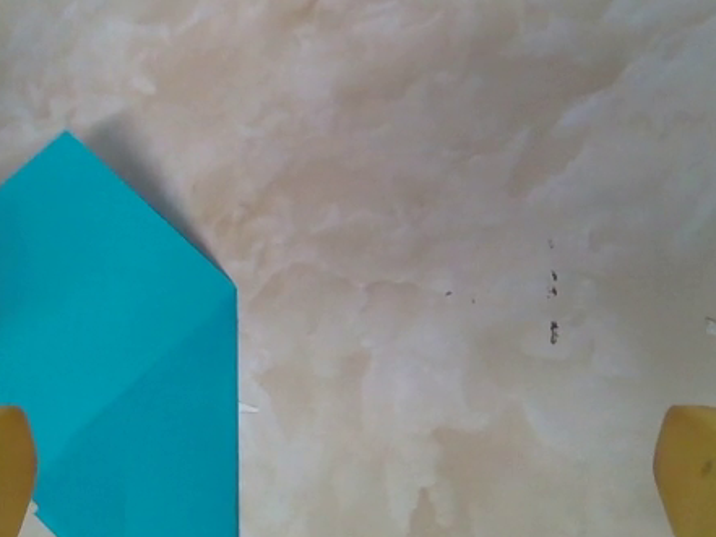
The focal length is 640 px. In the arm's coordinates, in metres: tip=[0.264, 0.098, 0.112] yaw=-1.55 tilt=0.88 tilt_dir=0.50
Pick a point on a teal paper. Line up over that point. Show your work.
Teal paper: pixel (99, 338)
Spot straight below the gripper: (524, 416)
Gap right in the image: about -0.146 m
Gap up in the image: about 0.027 m
Image right, in the arm's axes = (cos(yaw), sin(yaw)) = (cos(-1.55), sin(-1.55)) = (0.021, -1.000)
Image up, in the arm's axes = (-sin(yaw), cos(yaw)) = (1.000, 0.021)
Move = gap right * image right + gap up * image up = -0.146 * (0.021, -1.000) + 0.027 * (1.000, 0.021) = (0.024, 0.147) m
Goal = tip + move = (0.264, 0.098) + (0.024, 0.147) = (0.288, 0.245) m
Length of the move = sqrt(0.024^2 + 0.147^2) = 0.149 m
Lined up already (within 0.02 m)? 0.149 >= 0.02, so no
